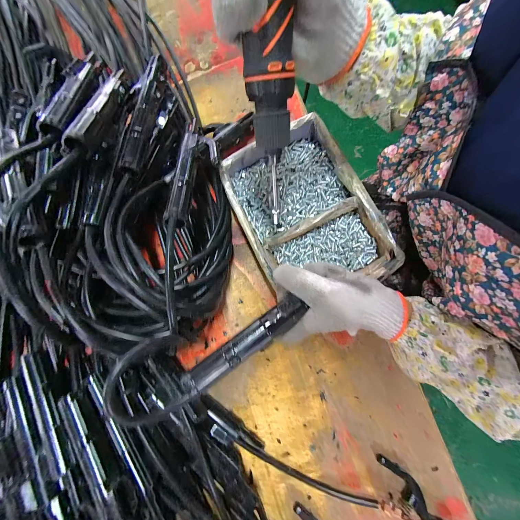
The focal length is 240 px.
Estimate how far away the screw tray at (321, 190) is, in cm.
34.4
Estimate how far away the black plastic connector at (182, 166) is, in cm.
32.2
